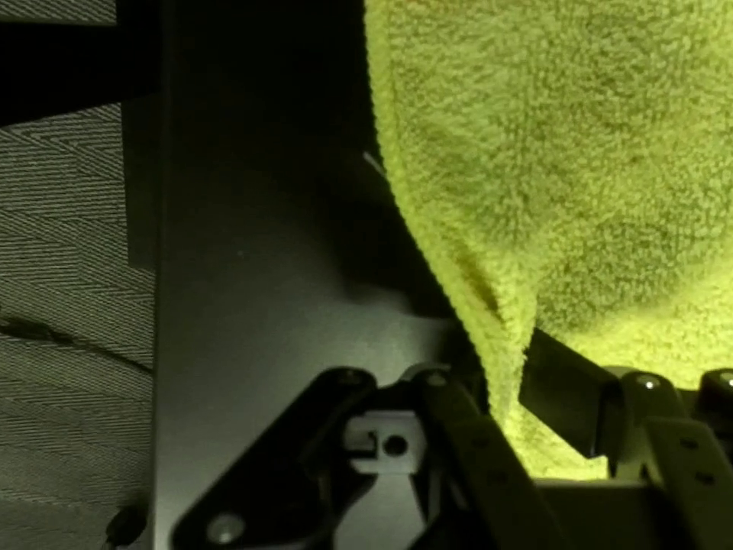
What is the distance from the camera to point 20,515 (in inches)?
44.30

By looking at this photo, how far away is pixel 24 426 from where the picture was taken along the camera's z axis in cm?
103.2

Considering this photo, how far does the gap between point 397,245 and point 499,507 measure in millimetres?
82

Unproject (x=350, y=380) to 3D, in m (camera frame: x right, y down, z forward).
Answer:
(-0.003, 0.023, 0.124)

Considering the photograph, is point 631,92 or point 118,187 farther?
point 118,187

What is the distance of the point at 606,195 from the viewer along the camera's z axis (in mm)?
141

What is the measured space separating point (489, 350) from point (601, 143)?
0.195 feet

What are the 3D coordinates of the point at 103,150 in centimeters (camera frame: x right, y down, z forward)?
(-37.1, -17.7, 82.3)

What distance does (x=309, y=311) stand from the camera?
0.16 m

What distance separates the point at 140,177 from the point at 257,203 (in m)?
0.73

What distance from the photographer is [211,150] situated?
0.14 m

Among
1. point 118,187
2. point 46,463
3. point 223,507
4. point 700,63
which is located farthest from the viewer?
point 46,463

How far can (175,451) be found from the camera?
176 millimetres

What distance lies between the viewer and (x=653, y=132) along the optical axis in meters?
0.14

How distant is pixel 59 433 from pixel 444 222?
109.8cm

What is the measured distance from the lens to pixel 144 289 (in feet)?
2.98

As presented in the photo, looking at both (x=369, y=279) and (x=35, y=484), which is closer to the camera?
(x=369, y=279)

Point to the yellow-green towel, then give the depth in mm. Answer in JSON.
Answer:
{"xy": [639, 145], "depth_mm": 137}
